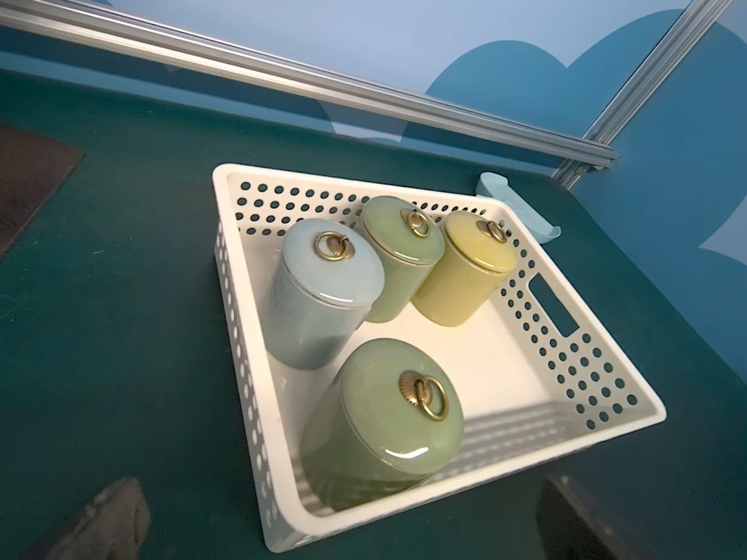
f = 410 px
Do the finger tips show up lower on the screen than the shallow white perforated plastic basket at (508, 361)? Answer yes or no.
Yes
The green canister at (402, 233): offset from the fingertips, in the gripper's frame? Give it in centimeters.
Right: 4.6 cm, down: 4.8 cm and forward: 23.5 cm
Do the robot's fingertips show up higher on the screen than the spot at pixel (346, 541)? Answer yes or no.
Yes
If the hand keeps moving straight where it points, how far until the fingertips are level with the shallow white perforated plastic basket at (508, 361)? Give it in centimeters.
25.9 cm
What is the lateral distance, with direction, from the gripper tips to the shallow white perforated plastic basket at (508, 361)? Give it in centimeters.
Right: 16.5 cm
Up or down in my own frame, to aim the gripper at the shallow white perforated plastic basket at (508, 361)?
Down
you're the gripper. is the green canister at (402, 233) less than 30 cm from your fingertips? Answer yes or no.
Yes
